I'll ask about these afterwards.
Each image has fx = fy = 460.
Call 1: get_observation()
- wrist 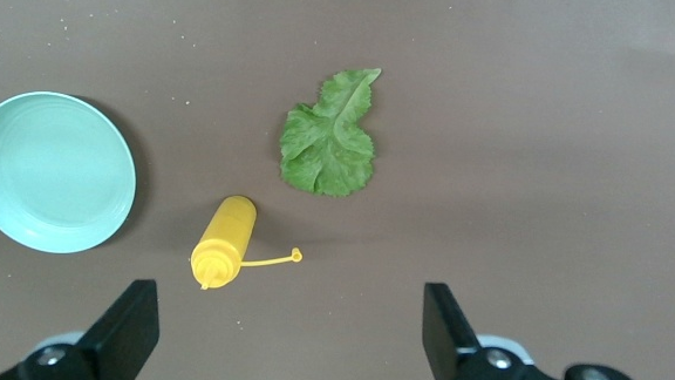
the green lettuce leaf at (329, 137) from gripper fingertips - 15.0 in
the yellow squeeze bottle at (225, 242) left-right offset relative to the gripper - 3.2 in left
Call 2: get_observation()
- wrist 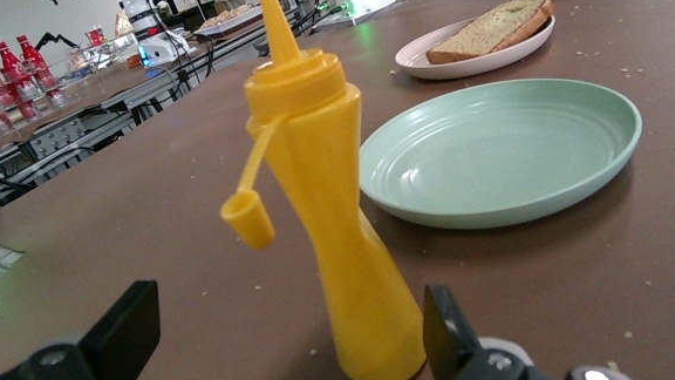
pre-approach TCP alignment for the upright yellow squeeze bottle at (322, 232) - 0.4 in right and 0.7 in up
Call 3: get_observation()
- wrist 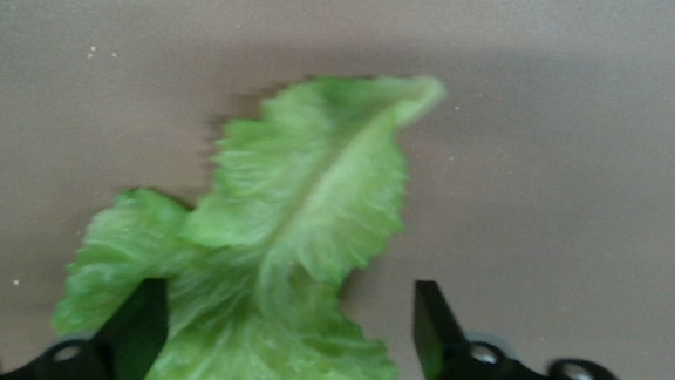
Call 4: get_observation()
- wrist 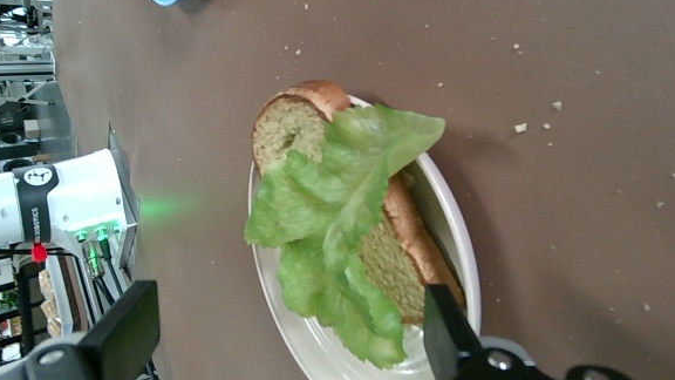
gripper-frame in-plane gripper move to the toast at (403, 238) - 1.9 in right and 0.0 in up
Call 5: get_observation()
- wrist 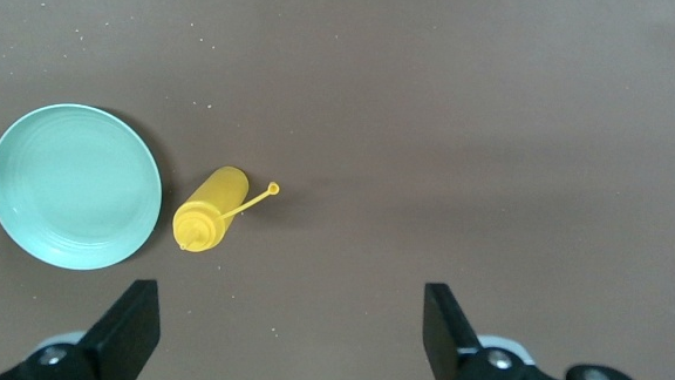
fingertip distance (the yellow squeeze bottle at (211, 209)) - 10.5 in
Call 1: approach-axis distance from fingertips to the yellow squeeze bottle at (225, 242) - 10.4 in
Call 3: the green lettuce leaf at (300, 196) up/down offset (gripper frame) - 1.6 in up
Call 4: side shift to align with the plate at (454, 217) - 2.6 in right
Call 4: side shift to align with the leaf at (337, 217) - 0.7 in right
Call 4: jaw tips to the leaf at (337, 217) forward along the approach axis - 2.6 in
